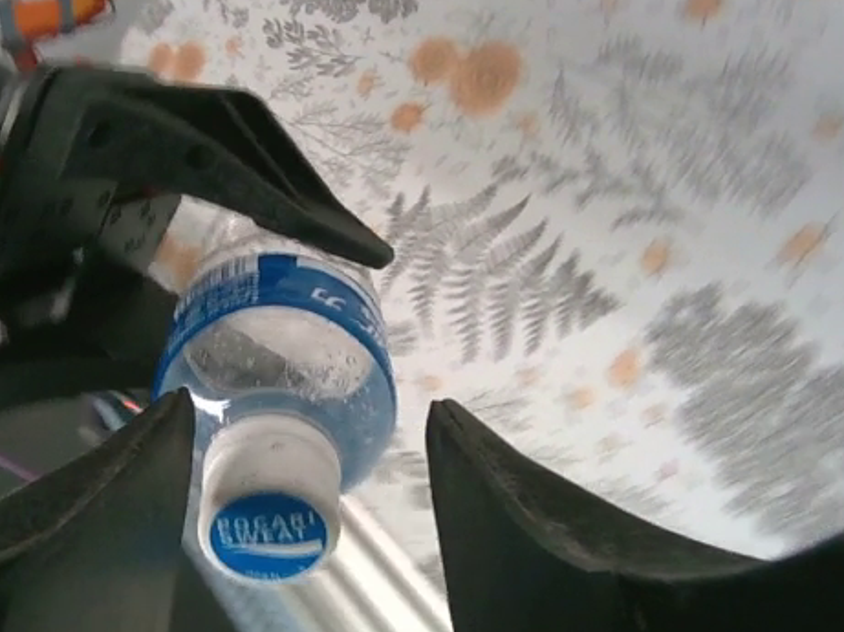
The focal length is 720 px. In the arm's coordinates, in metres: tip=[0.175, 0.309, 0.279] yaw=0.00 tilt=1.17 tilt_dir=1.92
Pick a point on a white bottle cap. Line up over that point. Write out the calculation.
White bottle cap: pixel (268, 521)
Going straight down, the gripper lands at: (655, 432)
Offset right in the picture ~ -0.008 m
Offset up in the picture ~ -0.022 m
Picture right, in the arm's axes = (cos(yaw), sin(yaw)) = (cos(0.00), sin(0.00)) = (1.000, 0.000)
Picture up, in the arm's axes = (-sin(yaw), cos(yaw)) = (0.000, 1.000)
Move = offset right * picture right + offset up * picture up = -0.008 * (1.000, 0.000) + (-0.022) * (0.000, 1.000) = (-0.008, -0.022) m
Target = tip + move = (0.175, 0.309) + (-0.008, -0.022) = (0.167, 0.287) m
Distance to move = sqrt((-0.008)**2 + (-0.022)**2) = 0.023 m
Lined up to begin with (within 0.02 m)? 0.023 >= 0.02, so no
